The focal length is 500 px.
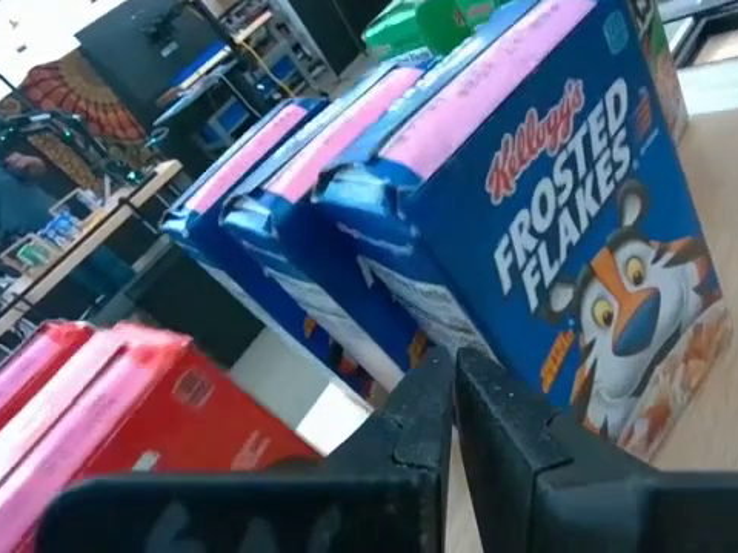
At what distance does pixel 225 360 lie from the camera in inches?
99.21

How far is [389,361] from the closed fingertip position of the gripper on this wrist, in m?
0.04

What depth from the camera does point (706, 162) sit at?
8.48 inches

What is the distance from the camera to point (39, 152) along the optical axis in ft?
9.04

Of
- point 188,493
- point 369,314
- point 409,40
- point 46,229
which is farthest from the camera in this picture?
point 46,229

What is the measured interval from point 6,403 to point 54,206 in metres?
2.92

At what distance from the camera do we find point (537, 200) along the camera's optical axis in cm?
11.0

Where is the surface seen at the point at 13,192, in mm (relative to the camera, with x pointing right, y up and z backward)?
(-1793, 423, -2641)

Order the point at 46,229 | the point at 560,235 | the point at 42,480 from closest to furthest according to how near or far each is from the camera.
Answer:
the point at 42,480, the point at 560,235, the point at 46,229

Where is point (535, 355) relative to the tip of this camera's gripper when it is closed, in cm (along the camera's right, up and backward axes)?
(2.2, 0.1, -1.1)

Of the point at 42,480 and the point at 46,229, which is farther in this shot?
the point at 46,229

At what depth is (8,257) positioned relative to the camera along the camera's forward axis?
2343 mm

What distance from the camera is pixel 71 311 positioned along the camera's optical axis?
8.342ft

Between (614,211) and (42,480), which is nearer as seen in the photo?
(42,480)

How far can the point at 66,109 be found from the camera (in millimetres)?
3079

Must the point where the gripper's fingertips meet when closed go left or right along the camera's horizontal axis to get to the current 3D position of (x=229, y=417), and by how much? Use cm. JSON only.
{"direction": "left", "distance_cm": 4.9}

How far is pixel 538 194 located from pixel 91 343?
107mm

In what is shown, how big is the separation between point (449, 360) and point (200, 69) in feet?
11.10

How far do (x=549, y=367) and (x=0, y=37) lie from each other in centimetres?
380.2

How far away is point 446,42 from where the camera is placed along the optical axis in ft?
0.70

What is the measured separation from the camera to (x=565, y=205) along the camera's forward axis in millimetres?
115

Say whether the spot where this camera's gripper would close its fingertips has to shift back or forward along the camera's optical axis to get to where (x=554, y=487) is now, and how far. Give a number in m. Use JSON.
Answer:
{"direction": "back", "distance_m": 0.057}

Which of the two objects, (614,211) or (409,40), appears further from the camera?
(409,40)

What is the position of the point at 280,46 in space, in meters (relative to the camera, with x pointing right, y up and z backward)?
(-0.871, 2.286, -5.033)

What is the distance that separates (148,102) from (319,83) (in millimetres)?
2814

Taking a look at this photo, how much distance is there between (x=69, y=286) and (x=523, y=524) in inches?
112.42

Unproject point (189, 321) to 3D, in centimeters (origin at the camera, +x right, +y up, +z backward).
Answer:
(-83.3, -21.3, -239.4)
